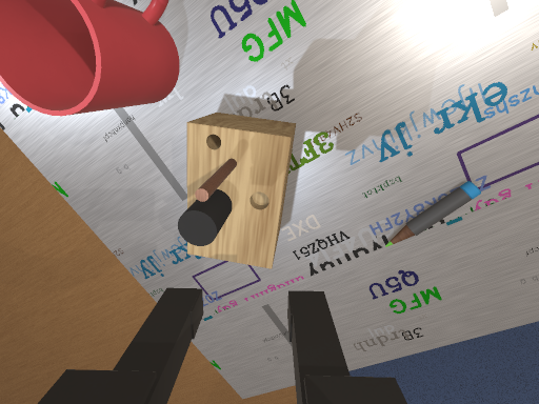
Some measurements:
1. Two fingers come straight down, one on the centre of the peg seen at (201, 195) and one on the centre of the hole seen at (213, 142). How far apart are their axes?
~1.9 centimeters
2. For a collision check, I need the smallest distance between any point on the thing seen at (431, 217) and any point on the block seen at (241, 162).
~10.4 centimeters
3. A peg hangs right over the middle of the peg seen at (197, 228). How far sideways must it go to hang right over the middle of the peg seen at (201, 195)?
~3.5 centimeters
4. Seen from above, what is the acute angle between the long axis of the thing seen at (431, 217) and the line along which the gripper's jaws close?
~47°
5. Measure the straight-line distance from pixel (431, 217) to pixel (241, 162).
~17.6 centimeters
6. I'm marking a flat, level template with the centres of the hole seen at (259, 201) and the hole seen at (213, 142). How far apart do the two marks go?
~5.3 centimeters
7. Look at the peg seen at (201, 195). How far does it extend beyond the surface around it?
~6.0 centimeters
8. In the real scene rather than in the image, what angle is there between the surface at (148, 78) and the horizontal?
~90°
